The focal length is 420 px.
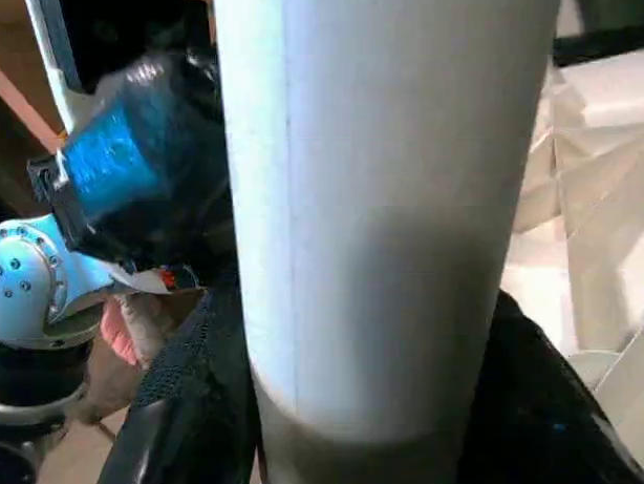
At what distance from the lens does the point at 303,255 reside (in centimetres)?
5.4

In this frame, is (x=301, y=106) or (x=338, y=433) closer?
(x=301, y=106)

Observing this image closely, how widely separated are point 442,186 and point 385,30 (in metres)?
0.018

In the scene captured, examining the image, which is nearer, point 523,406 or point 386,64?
point 386,64

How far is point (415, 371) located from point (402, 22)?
0.151 ft

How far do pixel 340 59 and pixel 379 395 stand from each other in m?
0.047

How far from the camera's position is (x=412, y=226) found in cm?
5.1

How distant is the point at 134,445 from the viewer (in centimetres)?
5.5

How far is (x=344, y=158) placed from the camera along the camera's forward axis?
48 millimetres

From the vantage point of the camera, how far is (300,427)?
0.225 ft

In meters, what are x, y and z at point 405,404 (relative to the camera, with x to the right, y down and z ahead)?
(0.013, 0.025, 0.064)

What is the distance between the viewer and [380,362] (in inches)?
2.35

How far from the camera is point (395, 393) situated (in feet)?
0.206

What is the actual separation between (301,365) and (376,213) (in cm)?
2.7

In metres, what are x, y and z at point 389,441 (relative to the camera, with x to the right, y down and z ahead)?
(0.011, 0.032, 0.067)

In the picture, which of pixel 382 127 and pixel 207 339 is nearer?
pixel 382 127

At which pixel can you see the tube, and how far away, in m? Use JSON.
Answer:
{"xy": [385, 198], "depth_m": 0.049}

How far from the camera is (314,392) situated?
2.52 inches
